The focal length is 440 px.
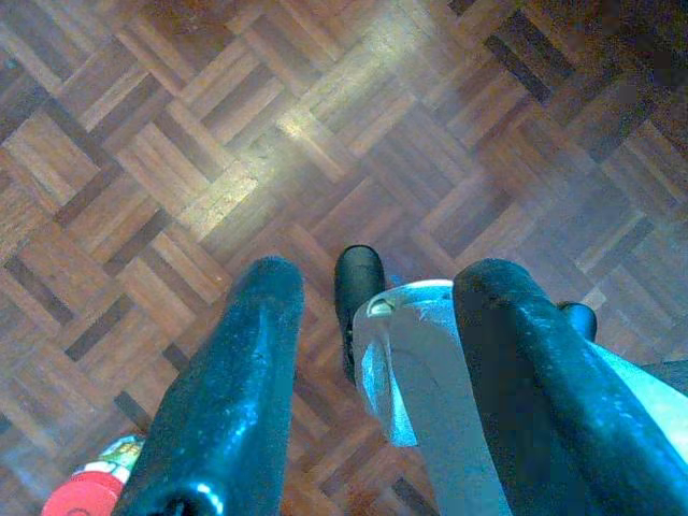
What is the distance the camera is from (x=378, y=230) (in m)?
0.64

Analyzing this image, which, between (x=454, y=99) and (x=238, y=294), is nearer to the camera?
(x=238, y=294)

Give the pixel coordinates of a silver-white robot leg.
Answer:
(415, 376)

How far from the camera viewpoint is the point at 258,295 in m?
0.08

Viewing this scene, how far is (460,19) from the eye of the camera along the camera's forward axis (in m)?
0.64

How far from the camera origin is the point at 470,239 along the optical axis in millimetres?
643

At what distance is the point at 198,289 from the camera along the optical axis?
64.0 centimetres

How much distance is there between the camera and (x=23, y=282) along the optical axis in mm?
640

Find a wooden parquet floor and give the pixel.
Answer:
(214, 128)

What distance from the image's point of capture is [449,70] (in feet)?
2.10

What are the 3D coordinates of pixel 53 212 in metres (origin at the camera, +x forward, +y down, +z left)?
(0.638, -0.066, 0.433)

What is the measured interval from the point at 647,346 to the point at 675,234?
0.18 meters

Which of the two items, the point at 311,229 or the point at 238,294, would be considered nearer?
the point at 238,294

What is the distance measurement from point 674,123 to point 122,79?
32.75 inches

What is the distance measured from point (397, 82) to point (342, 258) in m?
0.27

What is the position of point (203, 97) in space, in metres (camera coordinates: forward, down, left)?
(0.637, -0.236, 0.209)

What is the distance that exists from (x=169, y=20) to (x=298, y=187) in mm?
312

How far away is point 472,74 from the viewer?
0.64 meters
